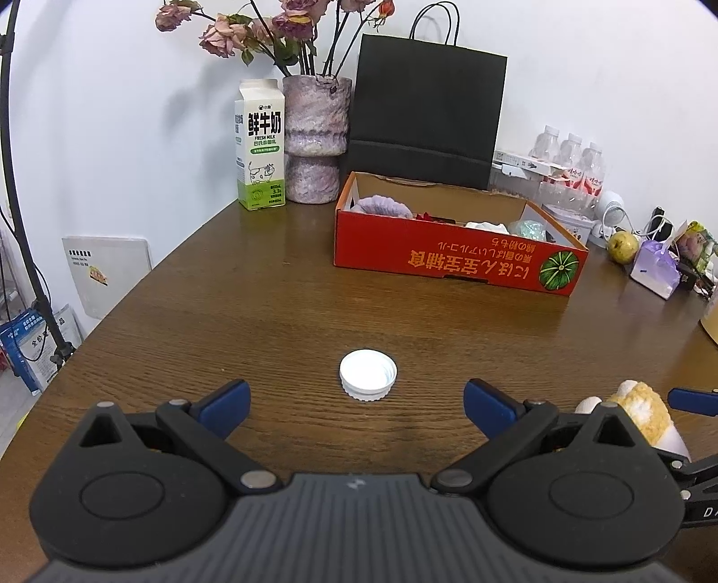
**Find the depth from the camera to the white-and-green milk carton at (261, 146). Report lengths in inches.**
19.6 in

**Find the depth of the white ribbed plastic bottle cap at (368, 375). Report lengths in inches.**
9.0 in

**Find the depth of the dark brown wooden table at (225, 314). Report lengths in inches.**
11.8 in

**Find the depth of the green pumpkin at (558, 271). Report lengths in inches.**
14.5 in

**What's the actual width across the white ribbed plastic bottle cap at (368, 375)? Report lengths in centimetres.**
4.1 cm

